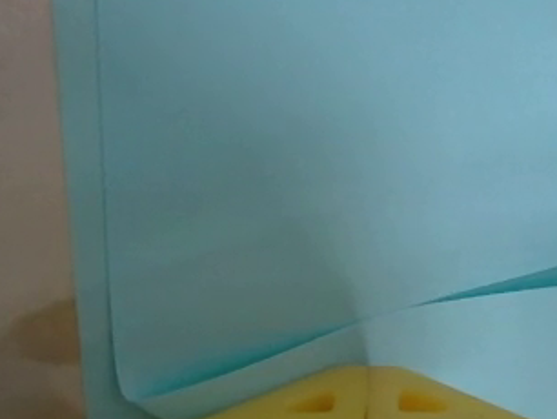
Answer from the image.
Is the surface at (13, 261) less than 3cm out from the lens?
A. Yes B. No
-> B
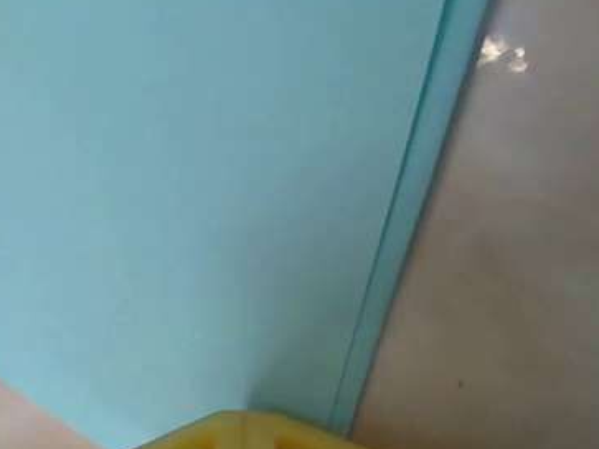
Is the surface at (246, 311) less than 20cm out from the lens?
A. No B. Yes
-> B
